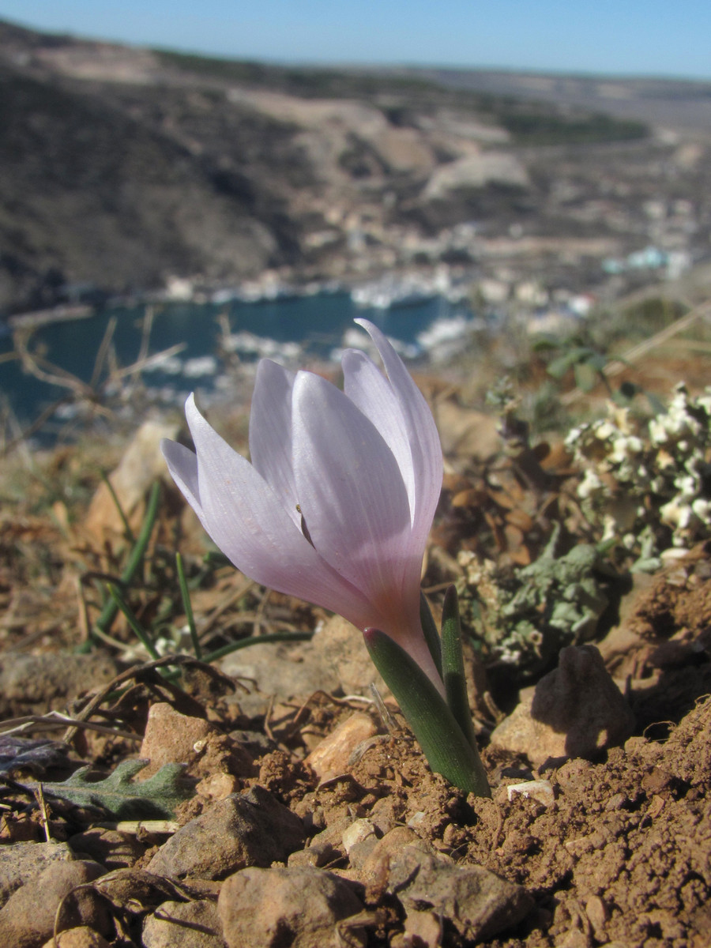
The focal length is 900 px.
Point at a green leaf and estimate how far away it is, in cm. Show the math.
Location: (455, 665)
Edge pixels: (447, 589), (474, 747)
Span in pixels = sqrt((474 - 447)^2 + (747 - 589)^2) = 160 px
True span: about 1.8 cm
Depth = focal length * true span / span in pixels = 900 * 1.8 / 160 = 10.1 cm
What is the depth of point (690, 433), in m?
0.139
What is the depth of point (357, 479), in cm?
9.1
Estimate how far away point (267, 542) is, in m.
0.090
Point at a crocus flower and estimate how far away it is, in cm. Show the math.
Location: (326, 490)
Edge pixels: (257, 368), (440, 692)
Span in pixels = sqrt((440 - 257)^2 + (692 - 368)^2) = 372 px
True span: about 3.8 cm
Depth = focal length * true span / span in pixels = 900 * 3.8 / 372 = 9.2 cm
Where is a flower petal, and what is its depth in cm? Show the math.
Location: (350, 489)
Edge pixels: (306, 371), (382, 607)
Span in pixels = sqrt((382 - 306)^2 + (607 - 371)^2) = 248 px
True span: about 2.5 cm
Depth = focal length * true span / span in pixels = 900 * 2.5 / 248 = 9.1 cm
